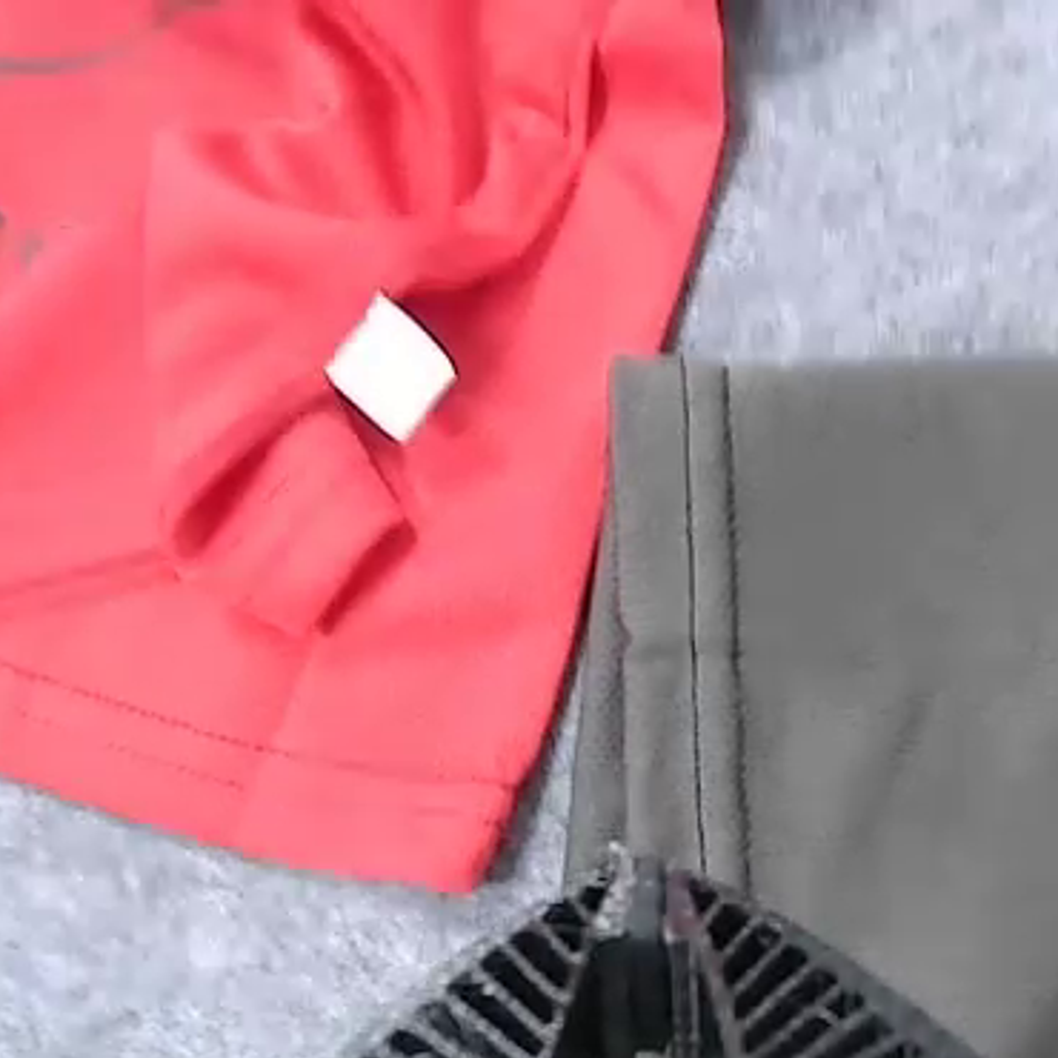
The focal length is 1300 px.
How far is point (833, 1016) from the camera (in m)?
0.101
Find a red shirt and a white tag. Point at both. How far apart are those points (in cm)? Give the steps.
Red shirt: pixel (147, 584), depth ≈ 22.1 cm
White tag: pixel (387, 370), depth ≈ 20.7 cm
Offset in the image plane ≈ 5.5 cm
Depth offset = 22.1 - 20.7 = 1.4 cm
Distance = √(offset in the image plane² + depth offset²) = √(5.5² + 1.4²) = 5.7 cm
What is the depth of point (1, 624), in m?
0.224
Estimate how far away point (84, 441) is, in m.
0.223
